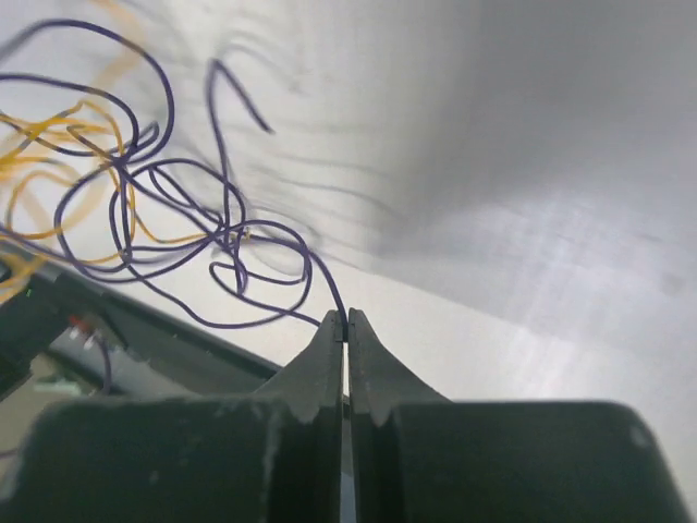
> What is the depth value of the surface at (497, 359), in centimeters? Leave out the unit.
17.3
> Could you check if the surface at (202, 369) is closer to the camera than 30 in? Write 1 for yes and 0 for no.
1
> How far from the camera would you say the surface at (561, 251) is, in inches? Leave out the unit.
4.8
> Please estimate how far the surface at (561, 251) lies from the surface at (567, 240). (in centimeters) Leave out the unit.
0.5
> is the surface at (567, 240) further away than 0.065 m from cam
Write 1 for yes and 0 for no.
1
